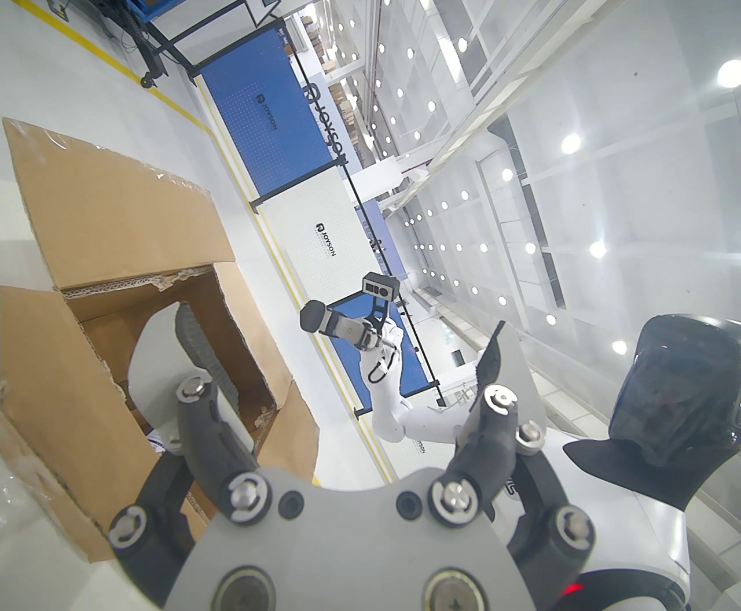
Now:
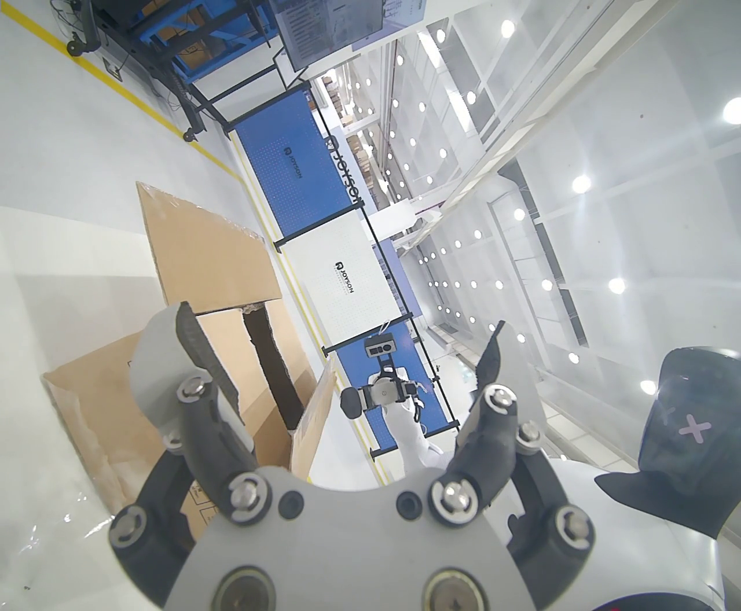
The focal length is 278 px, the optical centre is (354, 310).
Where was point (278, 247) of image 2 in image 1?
[254, 208]
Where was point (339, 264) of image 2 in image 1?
[320, 225]
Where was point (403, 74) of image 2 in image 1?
[390, 16]
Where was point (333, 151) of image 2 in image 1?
[313, 102]
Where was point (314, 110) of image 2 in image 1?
[290, 55]
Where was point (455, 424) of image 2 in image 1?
[435, 384]
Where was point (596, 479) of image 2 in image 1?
[565, 447]
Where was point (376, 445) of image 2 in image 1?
[360, 405]
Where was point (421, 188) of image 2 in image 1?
[408, 144]
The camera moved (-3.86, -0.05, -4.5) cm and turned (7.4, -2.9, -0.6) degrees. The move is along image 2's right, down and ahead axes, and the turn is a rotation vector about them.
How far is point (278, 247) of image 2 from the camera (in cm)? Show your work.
Same point in image 1: (254, 208)
Lens distortion: small
Without the rotation = (254, 208) rotated by (-7.4, 2.9, 0.6) degrees = (274, 247)
Disparity in x = 274 - 278 = -4 px, too small to triangulate
Depth by eye ≈ 332.8 cm
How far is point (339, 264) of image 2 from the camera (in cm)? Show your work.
Same point in image 1: (320, 225)
Lens distortion: small
Without the rotation = (320, 225) rotated by (-7.4, 2.9, 0.6) degrees = (336, 263)
Disparity in x = 336 - 339 = -3 px, too small to triangulate
Depth by eye ≈ 327.4 cm
